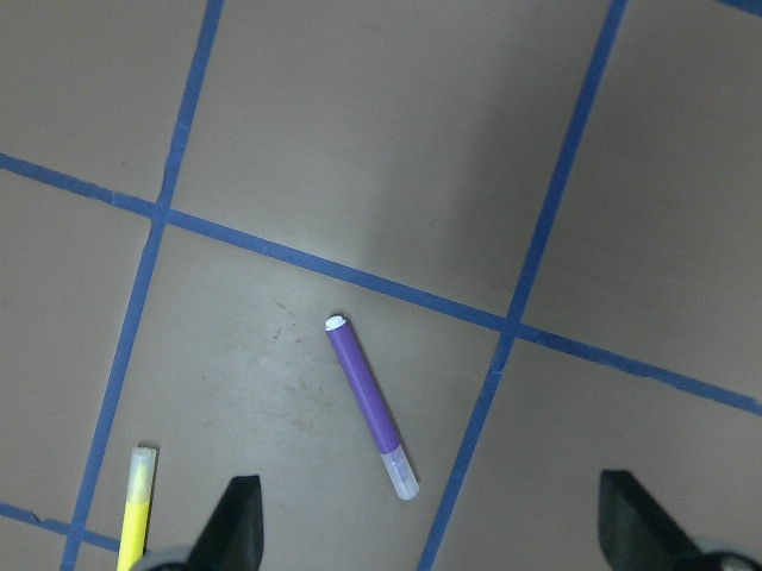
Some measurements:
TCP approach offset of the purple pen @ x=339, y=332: 20.1 cm.
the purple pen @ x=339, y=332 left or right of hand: Left.
